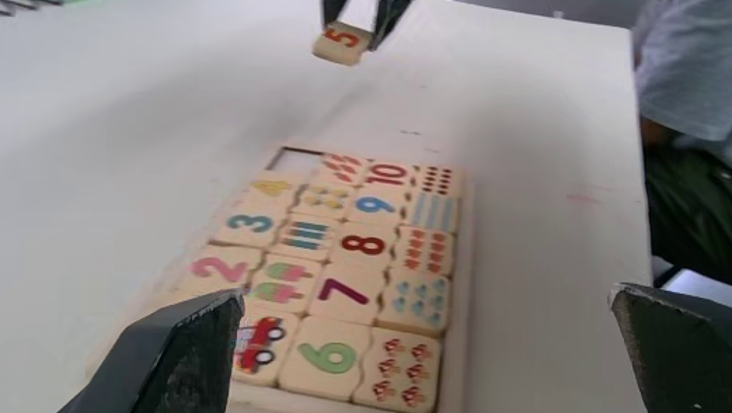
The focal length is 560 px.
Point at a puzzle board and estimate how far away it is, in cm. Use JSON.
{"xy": [347, 249], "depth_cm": 25.8}
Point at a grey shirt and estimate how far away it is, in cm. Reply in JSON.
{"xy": [731, 41], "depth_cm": 72.1}
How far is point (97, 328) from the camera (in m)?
0.21
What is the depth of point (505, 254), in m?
0.27
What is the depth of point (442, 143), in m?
0.37
